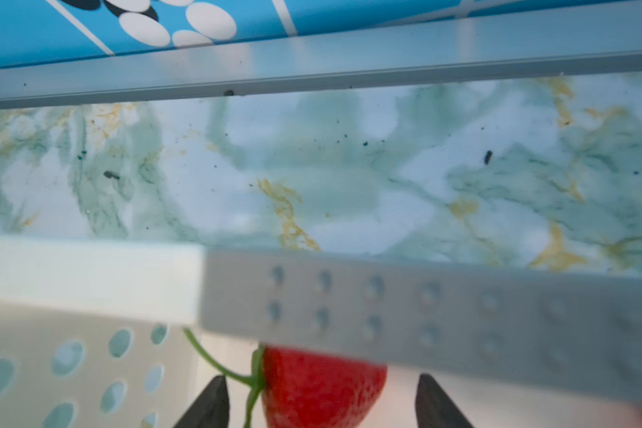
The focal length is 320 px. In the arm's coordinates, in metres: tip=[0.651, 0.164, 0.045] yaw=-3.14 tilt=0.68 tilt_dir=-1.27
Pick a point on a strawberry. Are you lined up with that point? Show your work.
Strawberry: at (319, 392)
Where the gripper would land if it went straight down: (314, 393)
Offset right in the picture: about 0.003 m
Offset up in the picture: about 0.003 m
Picture right, in the arm's axes = (cos(yaw), sin(yaw)) = (cos(-3.14), sin(-3.14)) = (-1.000, -0.002)
Picture up, in the arm's axes = (-sin(yaw), cos(yaw)) = (0.002, -1.000)
Move = offset right * picture right + offset up * picture up = 0.003 * (-1.000, -0.002) + 0.003 * (0.002, -1.000) = (-0.003, -0.003) m
Target = tip + move = (0.651, 0.164) + (-0.003, -0.003) = (0.648, 0.161) m
Length of the move = sqrt((-0.003)^2 + (-0.003)^2) = 0.004 m
Lined up (within 0.02 m)? 0.004 < 0.02, so yes
